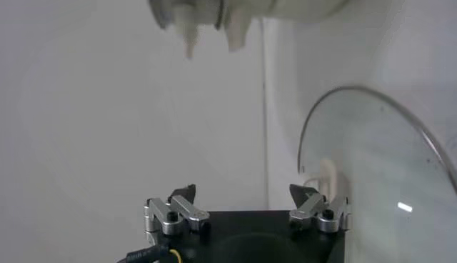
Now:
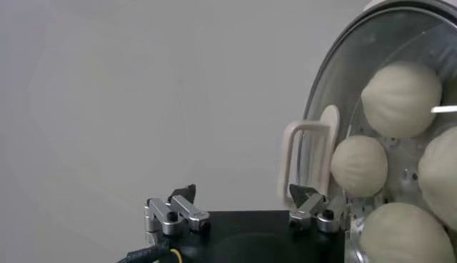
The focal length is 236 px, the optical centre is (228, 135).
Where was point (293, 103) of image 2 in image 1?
out of view
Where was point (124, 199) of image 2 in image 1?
[30, 75]
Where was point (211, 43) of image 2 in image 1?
out of view
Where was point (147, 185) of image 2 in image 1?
[49, 55]
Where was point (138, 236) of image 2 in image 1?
[54, 109]
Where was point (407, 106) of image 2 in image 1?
out of view
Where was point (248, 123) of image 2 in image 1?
out of view
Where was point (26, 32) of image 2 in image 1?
out of view
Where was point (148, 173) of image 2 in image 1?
[47, 42]
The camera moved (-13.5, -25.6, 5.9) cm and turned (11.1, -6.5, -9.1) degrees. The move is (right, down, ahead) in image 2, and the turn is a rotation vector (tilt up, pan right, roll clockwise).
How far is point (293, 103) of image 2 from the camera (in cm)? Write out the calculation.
In image 1: out of view, so can't triangulate
Depth ≈ 56.5 cm
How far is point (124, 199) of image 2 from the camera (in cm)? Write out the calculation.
In image 1: (30, 75)
Lens distortion: small
Without the rotation = (30, 75) rotated by (-11.1, 6.5, 9.1) degrees = (85, 100)
Shift in y = 100 - 199 = -99 px
Pixels from centre = 100 - 135 = -35 px
Depth = (focal length * move down - pixels from centre * move ahead) / shift = (236 * (-25.6) - (-35) * 5.9) / (-99) = (-6041.6 - (-206.5)) / (-99) = -5835.1 / (-99) = 58.9 cm
